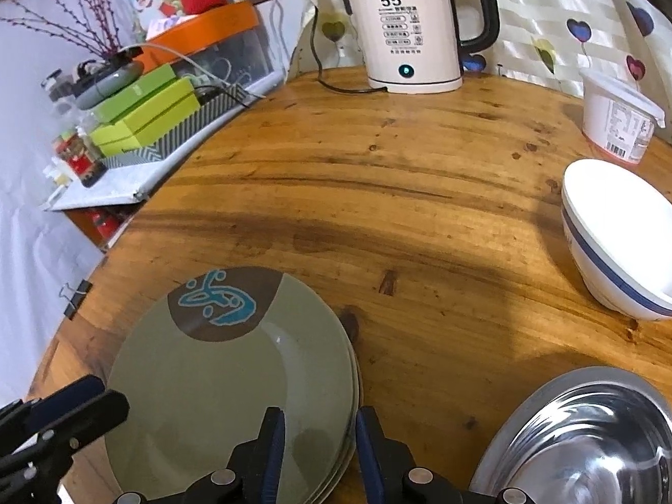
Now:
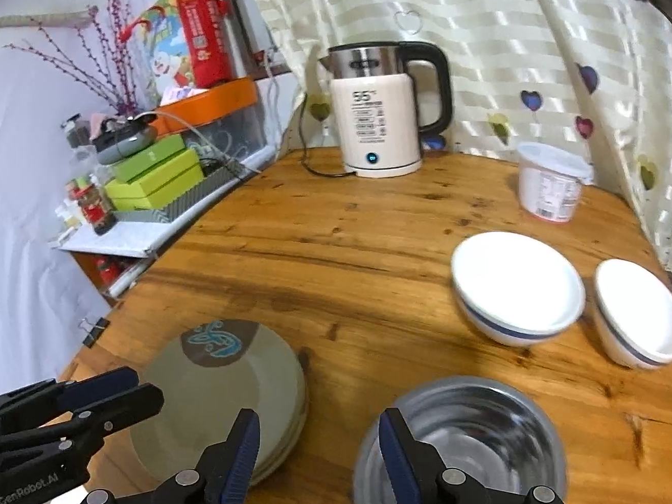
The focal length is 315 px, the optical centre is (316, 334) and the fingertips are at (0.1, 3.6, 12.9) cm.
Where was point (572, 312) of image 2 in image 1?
out of view
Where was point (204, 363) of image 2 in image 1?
[202, 336]
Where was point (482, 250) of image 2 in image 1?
[592, 177]
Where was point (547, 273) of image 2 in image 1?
[658, 222]
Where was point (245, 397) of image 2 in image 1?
[266, 393]
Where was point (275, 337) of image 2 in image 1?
[305, 291]
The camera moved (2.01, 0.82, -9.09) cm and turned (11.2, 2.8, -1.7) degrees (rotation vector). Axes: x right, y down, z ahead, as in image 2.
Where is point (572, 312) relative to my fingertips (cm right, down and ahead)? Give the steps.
Match in image 1: out of view, so can't triangulate
Depth ≈ 17.1 cm
Right of the camera ≈ 18.4 cm
Down from the camera ≈ -1.6 cm
From the fingertips = (right, down, depth) - fingertips = (18.4, -1.6, 17.1) - (0.1, 3.6, 12.9) = (18.3, -5.2, 4.2) cm
Between the fingers? no
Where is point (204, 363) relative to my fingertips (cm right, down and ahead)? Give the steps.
Match in image 1: (202, 336)
Lens distortion: small
Without the rotation = (202, 336) rotated by (-11.2, -2.8, 1.7) degrees = (181, 395)
Disparity in y = 395 - 363 = 32 px
Pixels from centre = 395 - 334 = 61 px
Depth = (focal length × move down - pixels from centre × move ahead) / disparity = (315 × 0.82 - 61 × (-9.09)) / 32 = (258.3 - (-554.49)) / 32 = 812.79 / 32 = 25.4 cm
Right of the camera ≈ -9.5 cm
Down from the camera ≈ 2.4 cm
From the fingertips = (right, down, depth) - fingertips = (-9.5, 2.4, 25.4) - (0.1, 3.6, 12.9) = (-9.6, -1.2, 12.5) cm
Between the fingers? no
